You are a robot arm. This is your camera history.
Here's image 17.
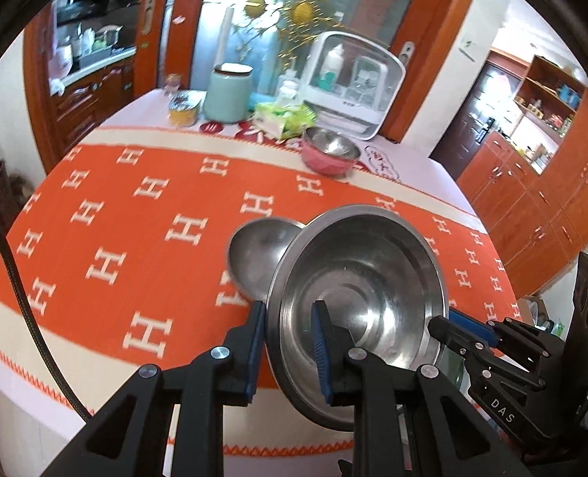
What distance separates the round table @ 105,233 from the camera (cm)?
It's about 25 centimetres away.

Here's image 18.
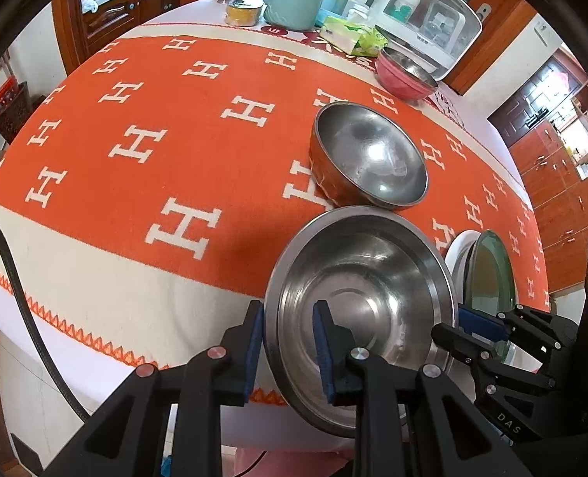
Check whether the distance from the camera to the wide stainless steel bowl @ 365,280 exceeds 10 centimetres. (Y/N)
Y

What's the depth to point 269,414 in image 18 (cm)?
It's about 14 centimetres away.

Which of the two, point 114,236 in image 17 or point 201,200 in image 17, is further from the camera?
It's point 201,200 in image 17.

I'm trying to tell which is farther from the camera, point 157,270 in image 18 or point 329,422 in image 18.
Point 157,270 in image 18 is further.

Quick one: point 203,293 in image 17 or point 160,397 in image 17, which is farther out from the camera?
Point 203,293 in image 17 is deeper.

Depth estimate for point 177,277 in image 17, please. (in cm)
Maybe 25 centimetres.

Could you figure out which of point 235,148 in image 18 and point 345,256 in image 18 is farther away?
I'd go with point 235,148 in image 18.

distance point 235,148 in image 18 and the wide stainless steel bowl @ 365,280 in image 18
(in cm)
Close to 16 centimetres.

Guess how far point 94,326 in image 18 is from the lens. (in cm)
Approximately 12 centimetres.

